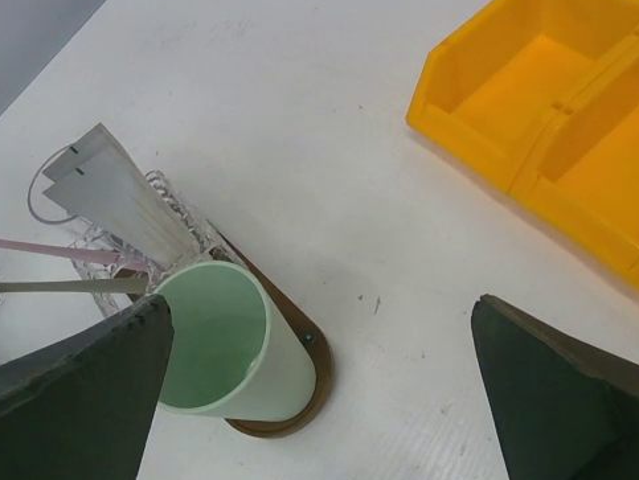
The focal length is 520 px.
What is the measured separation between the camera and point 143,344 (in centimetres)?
12.5

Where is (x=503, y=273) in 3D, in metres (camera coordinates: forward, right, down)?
(0.407, 0.147, 0.026)

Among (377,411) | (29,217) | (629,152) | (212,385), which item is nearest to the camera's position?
(212,385)

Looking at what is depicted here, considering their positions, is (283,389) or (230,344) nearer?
(283,389)

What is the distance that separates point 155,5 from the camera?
0.721 meters

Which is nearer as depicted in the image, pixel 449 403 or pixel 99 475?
pixel 99 475

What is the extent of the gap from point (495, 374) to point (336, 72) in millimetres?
481

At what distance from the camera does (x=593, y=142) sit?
0.420 meters

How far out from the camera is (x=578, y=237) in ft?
1.226

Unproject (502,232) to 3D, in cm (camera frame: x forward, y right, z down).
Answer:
(42.2, 15.1, -0.7)

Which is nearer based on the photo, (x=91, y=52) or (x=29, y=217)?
(x=29, y=217)

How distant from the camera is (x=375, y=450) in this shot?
375mm

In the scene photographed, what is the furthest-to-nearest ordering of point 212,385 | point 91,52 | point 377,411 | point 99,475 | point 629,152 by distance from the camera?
1. point 91,52
2. point 629,152
3. point 377,411
4. point 212,385
5. point 99,475

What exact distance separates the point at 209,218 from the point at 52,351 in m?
0.424

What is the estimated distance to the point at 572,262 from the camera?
0.395 meters

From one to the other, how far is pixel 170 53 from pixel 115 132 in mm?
129

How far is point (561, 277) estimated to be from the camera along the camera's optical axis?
392mm

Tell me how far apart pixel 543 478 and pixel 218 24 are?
0.669 meters

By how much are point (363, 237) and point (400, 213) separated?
39 millimetres

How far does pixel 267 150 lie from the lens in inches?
21.17

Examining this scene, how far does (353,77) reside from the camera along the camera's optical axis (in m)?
0.549

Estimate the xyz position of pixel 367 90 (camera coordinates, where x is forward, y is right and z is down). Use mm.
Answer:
(536, 50, -155)

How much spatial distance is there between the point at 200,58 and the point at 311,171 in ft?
0.811
